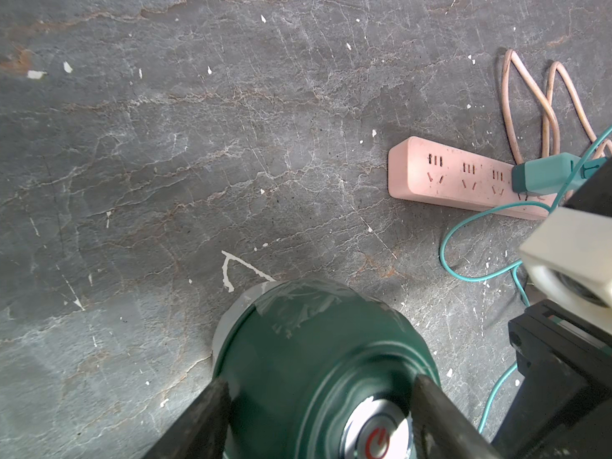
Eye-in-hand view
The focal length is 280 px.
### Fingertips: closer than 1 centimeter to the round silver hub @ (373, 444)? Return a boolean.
False

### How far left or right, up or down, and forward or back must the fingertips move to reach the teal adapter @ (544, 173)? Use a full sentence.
To bring the fingertips to the teal adapter @ (544, 173), the gripper must move 20.5 centimeters right, 2.3 centimeters up and 18.9 centimeters forward.

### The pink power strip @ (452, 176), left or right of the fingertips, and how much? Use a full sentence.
Measured left/right from the fingertips, the pink power strip @ (452, 176) sits 11.4 centimeters right.

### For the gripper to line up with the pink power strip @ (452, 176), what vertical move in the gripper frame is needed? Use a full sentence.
Relative to where the jaws point in the wrist view, the pink power strip @ (452, 176) is 2.4 centimeters up.

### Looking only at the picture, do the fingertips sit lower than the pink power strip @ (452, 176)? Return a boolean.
True.

